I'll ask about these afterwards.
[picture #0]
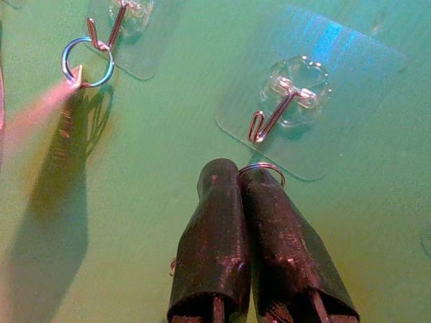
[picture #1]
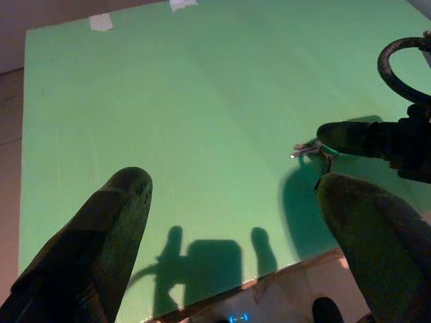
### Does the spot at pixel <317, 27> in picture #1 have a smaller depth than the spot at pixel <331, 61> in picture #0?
No.

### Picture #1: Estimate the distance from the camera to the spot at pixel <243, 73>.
370 millimeters.

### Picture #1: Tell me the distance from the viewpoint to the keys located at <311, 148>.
305 millimeters.

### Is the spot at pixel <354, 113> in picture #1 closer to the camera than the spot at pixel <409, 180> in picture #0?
No.

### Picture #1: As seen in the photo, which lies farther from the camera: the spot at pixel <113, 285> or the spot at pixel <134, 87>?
The spot at pixel <134, 87>.

